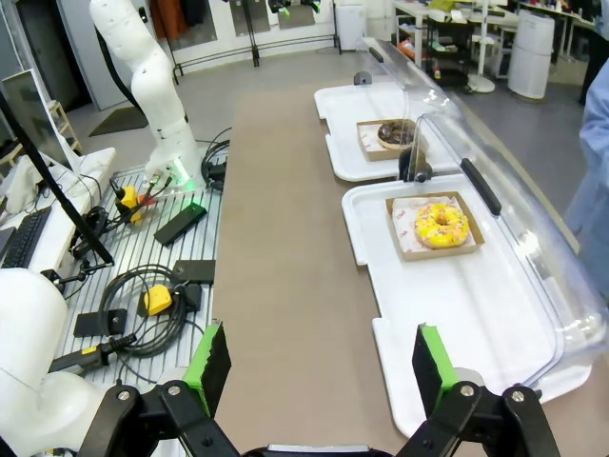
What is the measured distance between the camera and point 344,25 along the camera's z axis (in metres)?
3.813

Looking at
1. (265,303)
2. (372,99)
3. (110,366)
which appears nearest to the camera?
(265,303)

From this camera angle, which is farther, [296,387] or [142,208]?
[142,208]

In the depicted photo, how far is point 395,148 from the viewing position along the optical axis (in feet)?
2.383

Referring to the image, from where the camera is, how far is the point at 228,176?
30.23 inches

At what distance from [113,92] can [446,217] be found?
449.3cm

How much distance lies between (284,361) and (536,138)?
110.64 inches

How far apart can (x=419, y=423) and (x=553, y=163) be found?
8.341 ft

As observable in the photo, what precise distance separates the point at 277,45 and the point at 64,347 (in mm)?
4420

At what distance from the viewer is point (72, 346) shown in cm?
65.3

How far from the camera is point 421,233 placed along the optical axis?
0.546 m

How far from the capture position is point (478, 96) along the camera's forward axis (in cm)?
279.8

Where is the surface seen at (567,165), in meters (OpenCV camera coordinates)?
(1.992, -0.540, 2.040)

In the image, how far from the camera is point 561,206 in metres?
1.774

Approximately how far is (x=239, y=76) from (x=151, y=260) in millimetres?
3531

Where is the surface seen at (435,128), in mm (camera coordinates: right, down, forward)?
(195, -163, 476)

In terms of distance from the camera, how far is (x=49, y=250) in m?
0.788

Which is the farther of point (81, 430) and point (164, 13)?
point (164, 13)

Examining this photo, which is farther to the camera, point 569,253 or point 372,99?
point 372,99

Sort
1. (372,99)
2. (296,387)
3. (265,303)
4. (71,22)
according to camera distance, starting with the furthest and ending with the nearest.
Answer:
1. (71,22)
2. (372,99)
3. (265,303)
4. (296,387)

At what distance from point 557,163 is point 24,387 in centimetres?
293.0

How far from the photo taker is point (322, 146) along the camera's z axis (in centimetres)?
80.3

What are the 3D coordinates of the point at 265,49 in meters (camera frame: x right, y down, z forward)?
(-0.532, -2.476, 4.086)
